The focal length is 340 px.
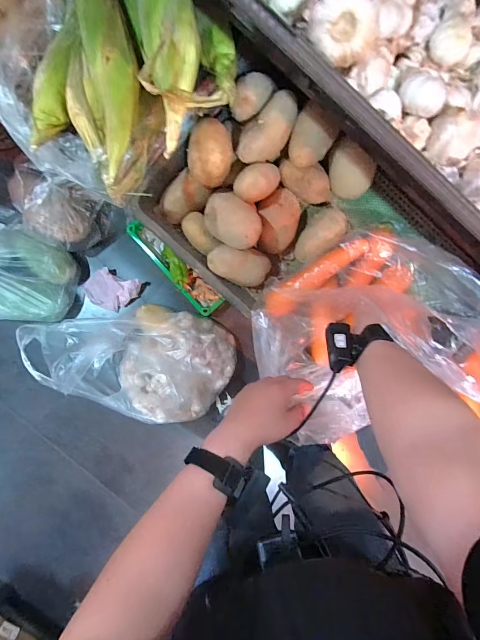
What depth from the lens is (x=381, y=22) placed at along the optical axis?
13.14 inches

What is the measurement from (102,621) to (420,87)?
0.58 metres

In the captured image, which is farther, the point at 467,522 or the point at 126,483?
the point at 126,483

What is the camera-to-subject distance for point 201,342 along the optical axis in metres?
1.15

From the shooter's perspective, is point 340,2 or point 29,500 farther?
point 29,500

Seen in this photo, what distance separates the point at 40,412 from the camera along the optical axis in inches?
51.69

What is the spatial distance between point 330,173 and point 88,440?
1.29m

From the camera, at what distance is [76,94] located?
0.52 meters

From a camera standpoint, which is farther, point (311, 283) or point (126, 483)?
point (126, 483)

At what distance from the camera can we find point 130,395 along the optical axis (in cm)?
119.8

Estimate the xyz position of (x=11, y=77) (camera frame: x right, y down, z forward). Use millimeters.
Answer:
(-386, -409, 581)

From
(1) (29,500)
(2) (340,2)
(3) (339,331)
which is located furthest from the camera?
(1) (29,500)

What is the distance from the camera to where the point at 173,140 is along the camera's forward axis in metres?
0.46

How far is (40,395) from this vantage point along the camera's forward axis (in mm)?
1305

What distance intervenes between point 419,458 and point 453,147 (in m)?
0.32

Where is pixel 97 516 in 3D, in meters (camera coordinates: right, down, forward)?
(-0.553, 0.759, 1.331)

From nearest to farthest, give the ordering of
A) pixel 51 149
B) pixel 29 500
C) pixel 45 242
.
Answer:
pixel 51 149 → pixel 45 242 → pixel 29 500

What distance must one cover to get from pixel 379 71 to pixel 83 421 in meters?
1.41

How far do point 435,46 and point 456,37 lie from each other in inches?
0.84

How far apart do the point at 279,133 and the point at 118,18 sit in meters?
0.27

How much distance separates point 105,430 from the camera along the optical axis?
135.8cm

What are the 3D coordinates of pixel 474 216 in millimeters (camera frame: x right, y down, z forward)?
(241, -106, 354)

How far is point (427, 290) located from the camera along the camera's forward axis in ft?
1.93
